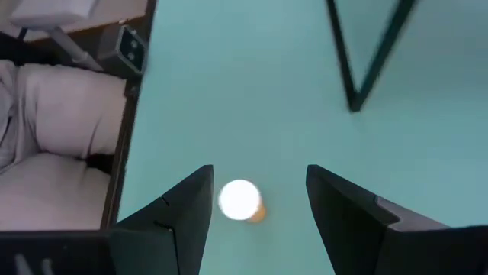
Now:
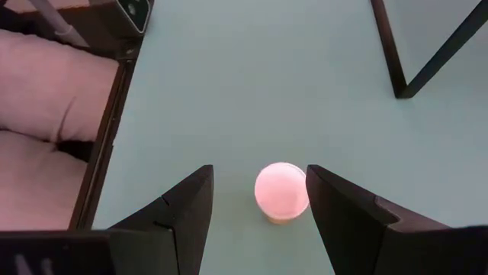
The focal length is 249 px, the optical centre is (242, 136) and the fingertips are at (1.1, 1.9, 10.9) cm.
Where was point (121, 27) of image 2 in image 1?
[125, 71]
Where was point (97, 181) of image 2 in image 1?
[117, 192]
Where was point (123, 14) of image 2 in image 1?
[125, 61]
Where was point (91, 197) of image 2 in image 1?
[113, 206]
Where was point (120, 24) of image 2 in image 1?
[123, 69]
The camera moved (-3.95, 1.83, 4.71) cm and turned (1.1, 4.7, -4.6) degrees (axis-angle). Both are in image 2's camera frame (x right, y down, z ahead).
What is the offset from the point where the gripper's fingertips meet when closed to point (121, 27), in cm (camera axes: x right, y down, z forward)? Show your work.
In image 1: (125, 71)
Lens distortion: small
Corrected for the turn = (125, 71) rotated by (-1.1, -4.7, 4.6) degrees = (105, 63)
Parallax in y = 63 − 27 = 36 px
Pixels from centre = 63 − 136 = -73 px
Depth = (focal length × move down − pixels from centre × move ahead) ÷ parallax = (249 × 1.83 − (-73) × 4.71) ÷ 36 = (455.67 − (-343.83)) ÷ 36 = 799.5 ÷ 36 = 22.2 cm
Right of the camera = (x − centre x) × depth ÷ focal length = (121 − 242) × 22.2 ÷ 249 = -10.8 cm
Down from the camera = (y − centre y) × depth ÷ focal length = (27 − 136) × 22.2 ÷ 249 = -9.7 cm
Offset = (right, down, depth) − fingertips = (-10.8, -9.7, 22.2) − (1.1, 1.9, 10.9) = (-11.9, -11.6, 11.3) cm
Would closing now pinch that exact spot? no
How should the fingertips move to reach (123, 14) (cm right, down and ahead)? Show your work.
In image 1: (125, 61)
Lens distortion: small
Corrected for the turn = (125, 61) rotated by (-1.1, -4.7, 4.6) degrees = (106, 53)
Parallax in y = 53 − 14 = 39 px
Pixels from centre = 53 − 136 = -83 px
Depth = (focal length × move down − pixels from centre × move ahead) ÷ parallax = (249 × 1.83 − (-83) × 4.71) ÷ 39 = (455.67 − (-390.93)) ÷ 39 = 846.6 ÷ 39 = 21.7 cm
Right of the camera = (x − centre x) × depth ÷ focal length = (123 − 242) × 21.7 ÷ 249 = -10.4 cm
Down from the camera = (y − centre y) × depth ÷ focal length = (14 − 136) × 21.7 ÷ 249 = -10.6 cm
Offset = (right, down, depth) − fingertips = (-10.4, -10.6, 21.7) − (1.1, 1.9, 10.9) = (-11.5, -12.5, 10.8) cm
Would closing now pinch that exact spot? no
